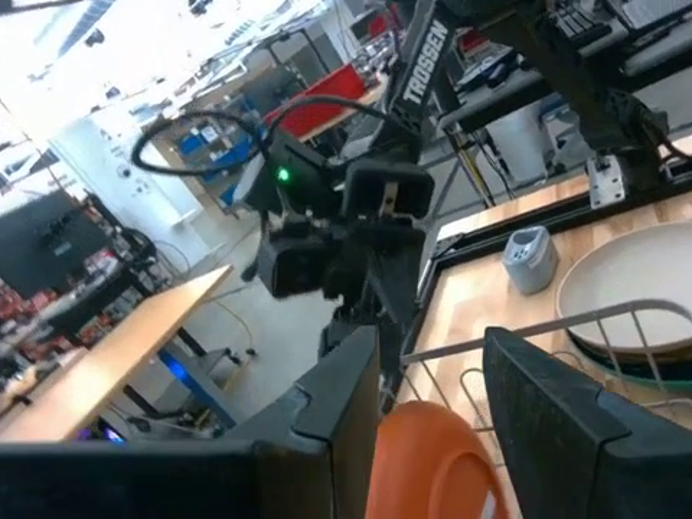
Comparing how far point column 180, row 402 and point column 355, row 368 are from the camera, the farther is point column 180, row 402.
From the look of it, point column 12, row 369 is 8.2 ft from the camera.
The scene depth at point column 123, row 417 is 9.7 ft.
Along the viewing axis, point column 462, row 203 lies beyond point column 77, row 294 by 1.7 ft.
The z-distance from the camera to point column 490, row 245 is 2.6 ft.
